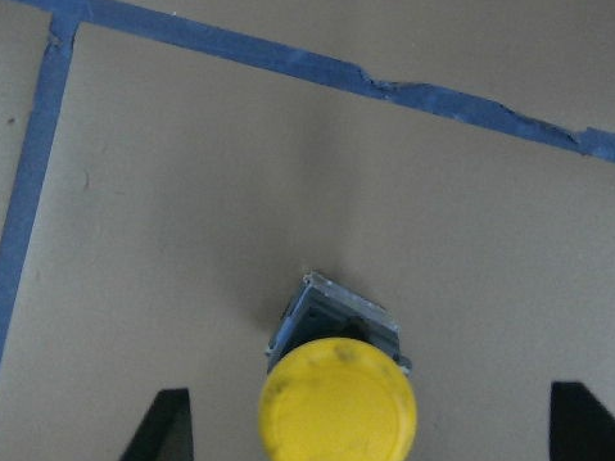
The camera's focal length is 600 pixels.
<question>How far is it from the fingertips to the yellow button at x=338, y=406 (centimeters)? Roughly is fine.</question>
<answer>Approximately 2 cm.</answer>
